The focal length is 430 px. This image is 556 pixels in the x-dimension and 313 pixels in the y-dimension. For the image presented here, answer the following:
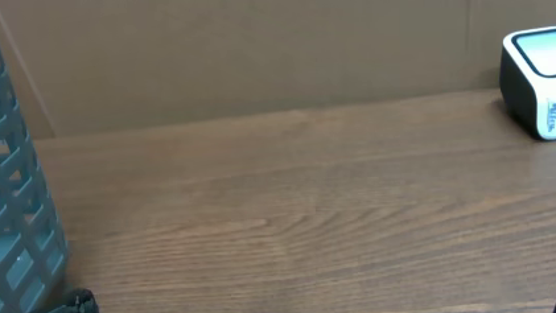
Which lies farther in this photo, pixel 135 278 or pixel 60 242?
pixel 135 278

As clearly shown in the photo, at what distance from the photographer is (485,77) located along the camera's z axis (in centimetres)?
57.7

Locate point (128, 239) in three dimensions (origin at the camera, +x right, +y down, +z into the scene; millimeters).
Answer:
(-142, 80, 424)

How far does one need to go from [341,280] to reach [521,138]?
0.923 ft

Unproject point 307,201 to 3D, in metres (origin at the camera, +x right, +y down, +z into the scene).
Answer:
(0.029, 0.044, 0.423)

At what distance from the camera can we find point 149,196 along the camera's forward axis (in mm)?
491

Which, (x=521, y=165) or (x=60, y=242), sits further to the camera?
(x=521, y=165)

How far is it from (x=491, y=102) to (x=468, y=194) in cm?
21.6

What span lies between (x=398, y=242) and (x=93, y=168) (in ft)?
1.359

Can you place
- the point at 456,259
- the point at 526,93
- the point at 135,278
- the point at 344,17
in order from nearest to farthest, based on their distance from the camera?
the point at 456,259, the point at 135,278, the point at 526,93, the point at 344,17

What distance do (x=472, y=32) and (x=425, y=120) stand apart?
0.143 meters

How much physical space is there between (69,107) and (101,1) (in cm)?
17.9

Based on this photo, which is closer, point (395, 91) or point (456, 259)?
point (456, 259)

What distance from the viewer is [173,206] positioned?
46.2 cm

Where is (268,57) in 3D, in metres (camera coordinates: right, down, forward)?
(-0.012, -0.139, 0.609)

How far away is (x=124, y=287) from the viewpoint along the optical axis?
0.367 metres

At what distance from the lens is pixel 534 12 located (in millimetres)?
529

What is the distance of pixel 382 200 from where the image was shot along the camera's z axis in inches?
15.82

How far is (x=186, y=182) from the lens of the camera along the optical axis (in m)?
0.499

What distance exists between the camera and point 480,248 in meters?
0.322

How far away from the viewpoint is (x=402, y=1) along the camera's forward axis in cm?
54.7

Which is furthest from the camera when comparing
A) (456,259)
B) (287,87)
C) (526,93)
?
(287,87)

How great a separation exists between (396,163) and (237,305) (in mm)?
231
